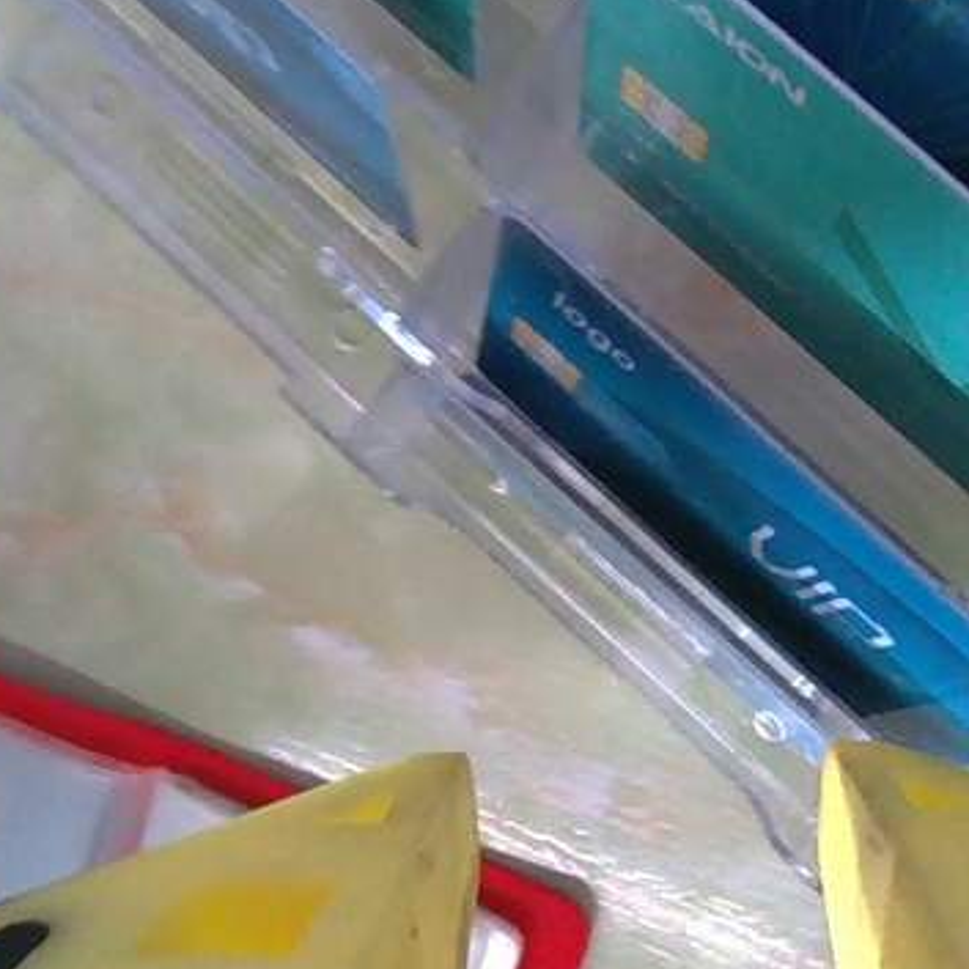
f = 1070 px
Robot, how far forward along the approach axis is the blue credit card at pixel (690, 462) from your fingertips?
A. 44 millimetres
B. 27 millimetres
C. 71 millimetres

A

